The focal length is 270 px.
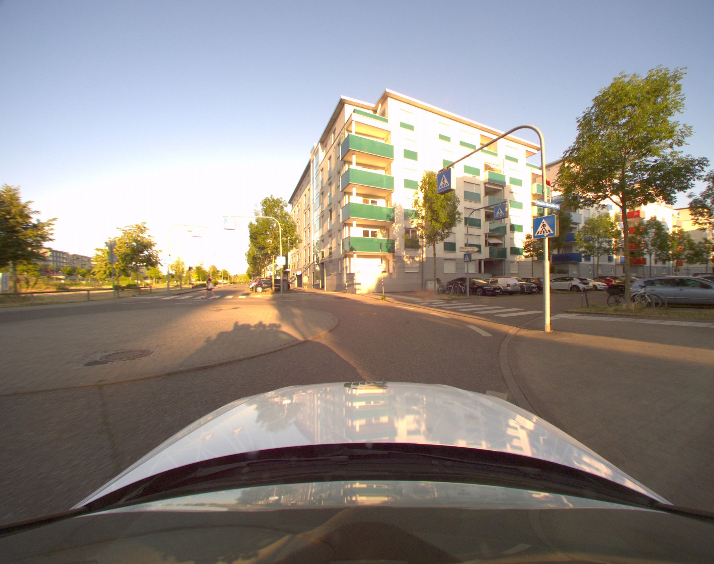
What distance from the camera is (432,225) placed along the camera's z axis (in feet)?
58.1

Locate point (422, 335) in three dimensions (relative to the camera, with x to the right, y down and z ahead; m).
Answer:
(1.68, 1.50, 7.36)

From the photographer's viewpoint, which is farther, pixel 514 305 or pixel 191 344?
pixel 514 305

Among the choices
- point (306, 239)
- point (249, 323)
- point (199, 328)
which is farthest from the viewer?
point (306, 239)

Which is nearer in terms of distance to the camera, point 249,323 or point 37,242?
point 249,323

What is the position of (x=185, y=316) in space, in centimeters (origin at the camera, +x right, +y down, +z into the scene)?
(-711, 144, 1079)

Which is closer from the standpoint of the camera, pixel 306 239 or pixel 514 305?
pixel 514 305

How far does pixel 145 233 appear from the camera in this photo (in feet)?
84.1

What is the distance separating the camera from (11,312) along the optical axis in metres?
12.8

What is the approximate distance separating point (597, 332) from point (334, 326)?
7.27 metres

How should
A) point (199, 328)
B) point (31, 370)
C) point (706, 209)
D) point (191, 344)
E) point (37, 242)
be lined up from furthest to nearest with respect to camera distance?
point (706, 209) → point (37, 242) → point (199, 328) → point (191, 344) → point (31, 370)

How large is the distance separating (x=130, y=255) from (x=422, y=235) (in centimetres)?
2629

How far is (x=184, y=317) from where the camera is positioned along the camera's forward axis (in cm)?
1039

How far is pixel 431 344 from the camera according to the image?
648cm

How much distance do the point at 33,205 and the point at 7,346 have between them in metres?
16.5

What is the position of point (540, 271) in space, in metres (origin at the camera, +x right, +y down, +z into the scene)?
(23.14, -1.13, 34.67)

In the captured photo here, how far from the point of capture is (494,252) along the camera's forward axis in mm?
30088

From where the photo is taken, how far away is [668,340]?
5.84m

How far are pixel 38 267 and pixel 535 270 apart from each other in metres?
45.9

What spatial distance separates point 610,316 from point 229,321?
1388 cm

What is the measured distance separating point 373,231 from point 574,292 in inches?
782

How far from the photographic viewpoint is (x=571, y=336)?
6.86m

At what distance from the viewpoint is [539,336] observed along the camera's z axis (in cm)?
711
